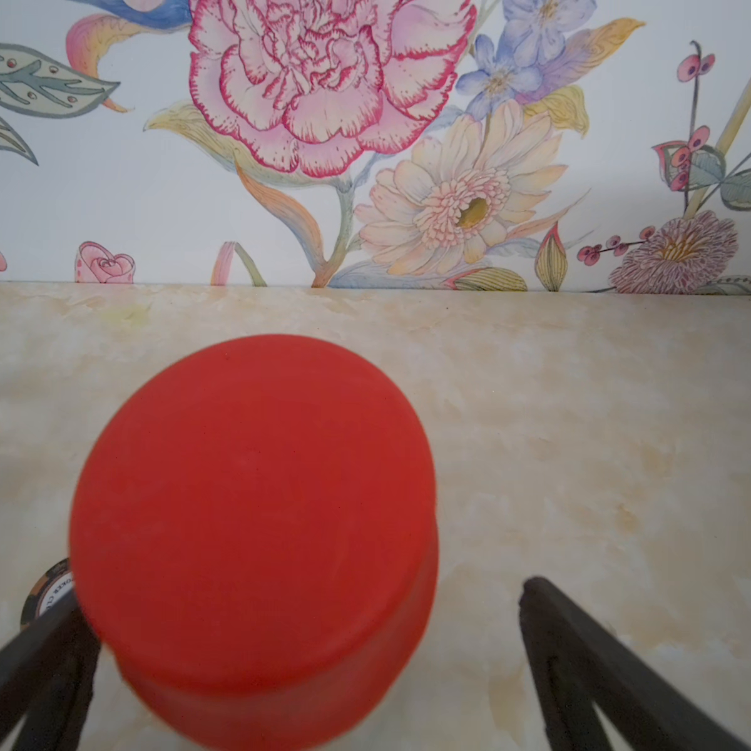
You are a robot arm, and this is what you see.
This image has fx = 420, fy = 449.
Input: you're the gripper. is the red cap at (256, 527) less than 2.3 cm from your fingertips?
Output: No
